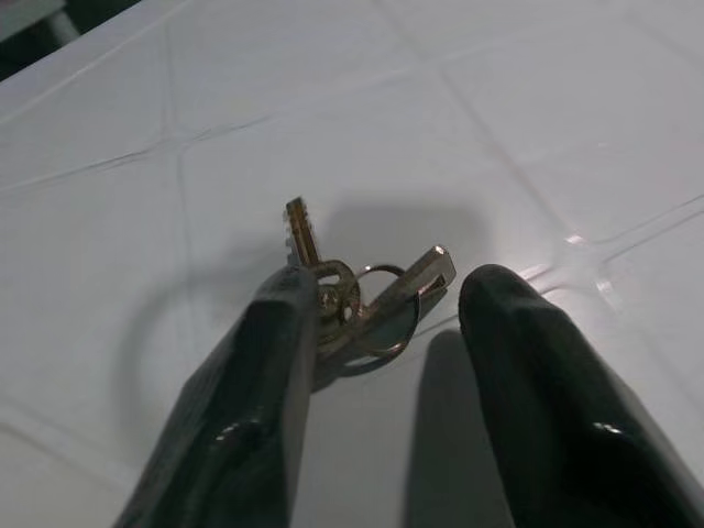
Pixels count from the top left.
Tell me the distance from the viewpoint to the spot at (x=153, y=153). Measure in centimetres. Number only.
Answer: 16
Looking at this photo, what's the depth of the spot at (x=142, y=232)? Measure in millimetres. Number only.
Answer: 139
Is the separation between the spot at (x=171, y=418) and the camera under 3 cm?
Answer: No
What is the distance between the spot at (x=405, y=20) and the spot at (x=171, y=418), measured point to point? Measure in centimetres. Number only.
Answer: 21
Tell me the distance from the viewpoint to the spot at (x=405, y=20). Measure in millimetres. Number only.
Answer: 211
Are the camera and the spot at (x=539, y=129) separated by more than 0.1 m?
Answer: Yes
